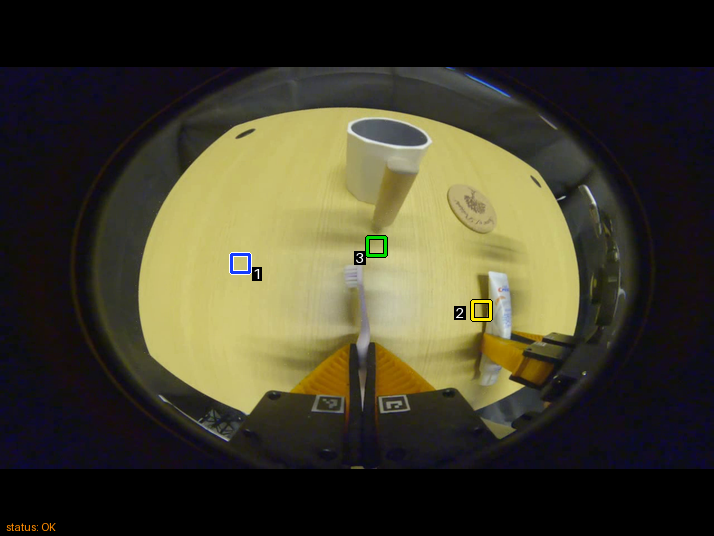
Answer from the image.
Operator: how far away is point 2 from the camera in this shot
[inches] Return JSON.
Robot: {"value_in": 6.7}
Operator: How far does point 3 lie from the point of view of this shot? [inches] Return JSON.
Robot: {"value_in": 7.1}
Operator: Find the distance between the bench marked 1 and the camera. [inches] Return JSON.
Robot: {"value_in": 6.5}
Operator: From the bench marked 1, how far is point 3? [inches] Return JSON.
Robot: {"value_in": 6.0}
